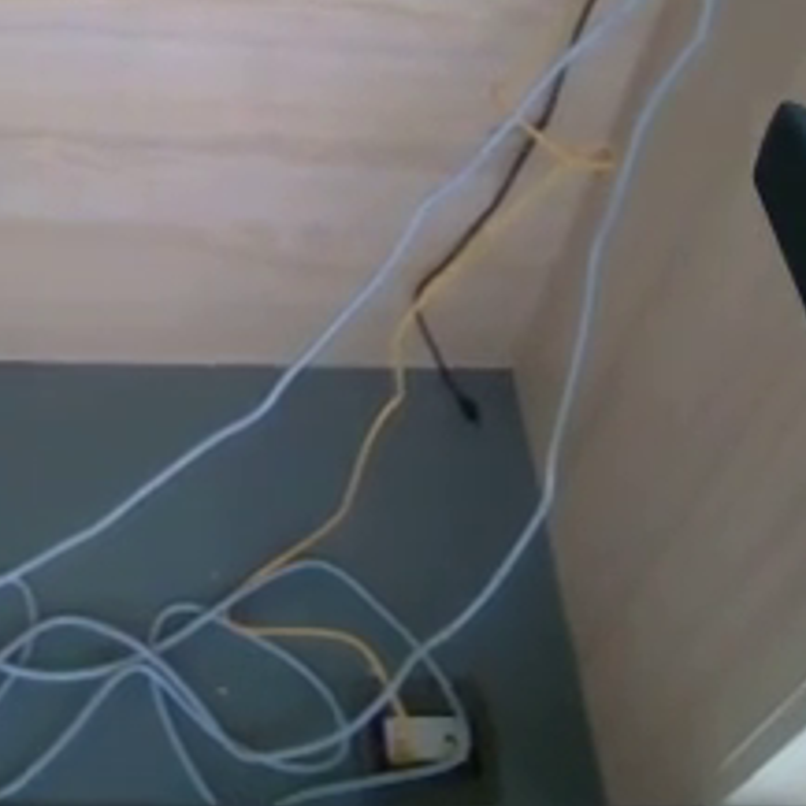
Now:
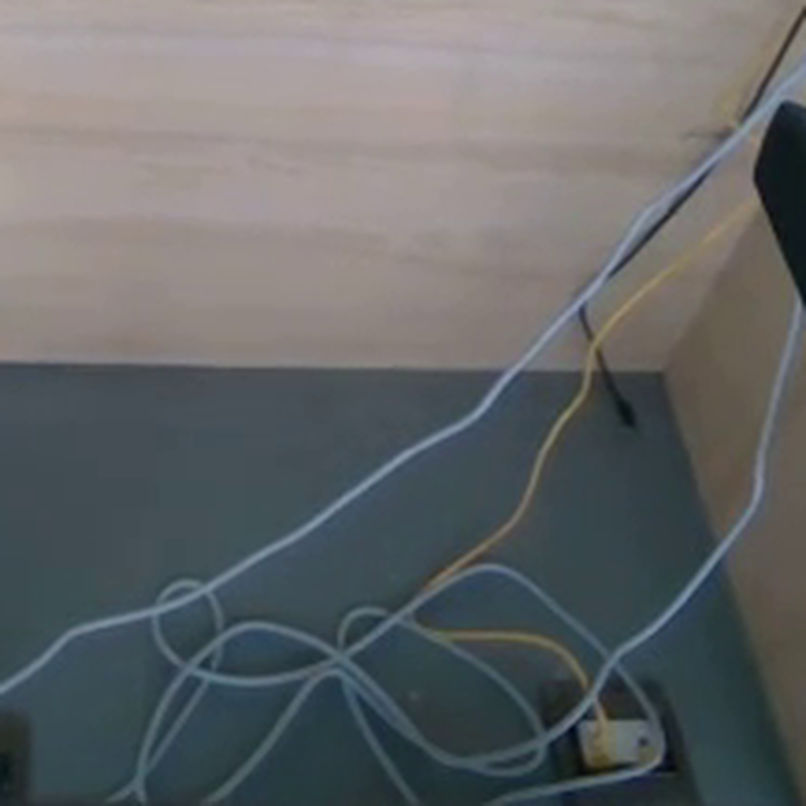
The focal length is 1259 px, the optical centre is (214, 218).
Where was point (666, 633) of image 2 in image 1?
[473, 628]
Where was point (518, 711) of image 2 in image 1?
[324, 707]
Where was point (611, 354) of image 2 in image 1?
[447, 351]
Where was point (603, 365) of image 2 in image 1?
[440, 362]
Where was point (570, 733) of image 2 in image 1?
[371, 729]
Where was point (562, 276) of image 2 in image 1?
[391, 273]
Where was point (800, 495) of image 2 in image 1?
[606, 491]
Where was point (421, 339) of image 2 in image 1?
[260, 337]
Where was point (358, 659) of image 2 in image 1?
[166, 655]
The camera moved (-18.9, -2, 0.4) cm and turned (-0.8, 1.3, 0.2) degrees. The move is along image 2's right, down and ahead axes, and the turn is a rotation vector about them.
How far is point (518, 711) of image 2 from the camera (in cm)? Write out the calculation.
Match in image 1: (324, 707)
Lens distortion: small
Corrected for the turn = (324, 707) rotated by (0.8, -1.3, -0.2) degrees = (296, 686)
Disparity in x = 296 - 518 = -222 px
Pixels from centre = 296 - 214 = 82 px
Depth = (focal length * move right - pixels from centre * move ahead) / disparity = (1259 * (-18.9) - 82 * 0.4) / (-222) = (-23795.1 - 32.8) / (-222) = -23827.9 / (-222) = 107.3 cm
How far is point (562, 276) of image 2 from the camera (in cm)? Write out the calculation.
Match in image 1: (391, 273)
Lens distortion: small
Corrected for the turn = (391, 273) rotated by (0.8, -1.3, -0.2) degrees = (362, 255)
Disparity in x = 362 - 562 = -200 px
Pixels from centre = 362 - 214 = 148 px
Depth = (focal length * move right - pixels from centre * move ahead) / disparity = (1259 * (-18.9) - 148 * 0.4) / (-200) = (-23795.1 - 59.2) / (-200) = -23854.3 / (-200) = 119.3 cm
